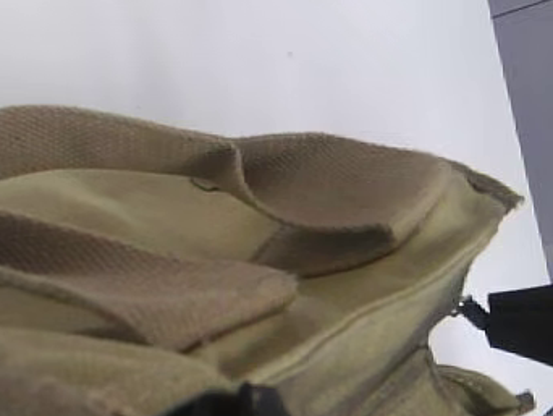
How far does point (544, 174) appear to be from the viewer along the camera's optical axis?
1.250m

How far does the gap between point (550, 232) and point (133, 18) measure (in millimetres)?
1002

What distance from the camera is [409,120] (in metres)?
0.598

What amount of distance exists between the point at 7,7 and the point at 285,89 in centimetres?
19.0

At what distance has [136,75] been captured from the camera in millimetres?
405

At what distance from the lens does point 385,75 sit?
1.908ft

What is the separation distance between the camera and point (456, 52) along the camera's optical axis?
664 mm

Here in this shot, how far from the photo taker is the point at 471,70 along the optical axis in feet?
2.228

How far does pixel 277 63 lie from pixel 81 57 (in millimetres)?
147

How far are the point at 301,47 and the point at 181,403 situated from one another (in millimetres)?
427

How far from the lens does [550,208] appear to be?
126.0cm

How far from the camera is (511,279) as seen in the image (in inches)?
26.73

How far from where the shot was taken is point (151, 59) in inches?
16.32

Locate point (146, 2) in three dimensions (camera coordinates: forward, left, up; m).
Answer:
(0.417, 0.068, 0.108)

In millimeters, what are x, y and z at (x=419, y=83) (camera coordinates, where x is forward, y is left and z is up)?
(615, -107, 93)

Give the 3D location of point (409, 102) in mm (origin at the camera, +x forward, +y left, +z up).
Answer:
(601, -97, 77)
